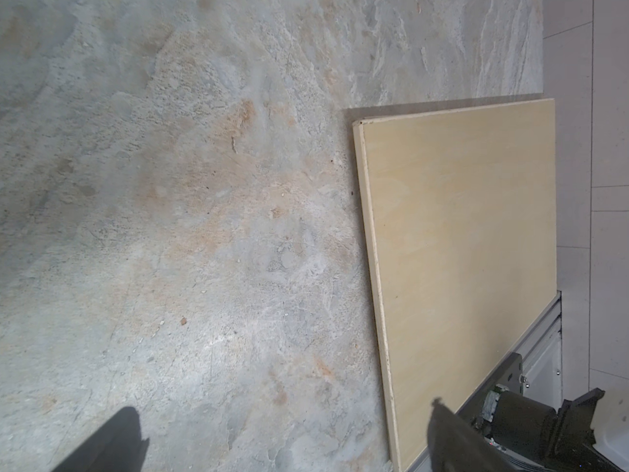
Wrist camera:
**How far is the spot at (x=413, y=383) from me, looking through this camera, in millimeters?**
roughly 317 mm

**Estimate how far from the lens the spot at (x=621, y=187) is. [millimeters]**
roughly 540 mm

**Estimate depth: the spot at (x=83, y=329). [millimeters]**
roughly 148 mm

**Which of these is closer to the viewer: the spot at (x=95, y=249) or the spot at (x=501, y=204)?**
the spot at (x=95, y=249)

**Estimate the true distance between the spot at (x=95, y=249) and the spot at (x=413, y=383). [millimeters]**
roughly 286 mm

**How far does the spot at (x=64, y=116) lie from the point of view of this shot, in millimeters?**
roughly 137 mm

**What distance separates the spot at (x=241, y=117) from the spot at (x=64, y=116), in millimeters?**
roughly 90 mm

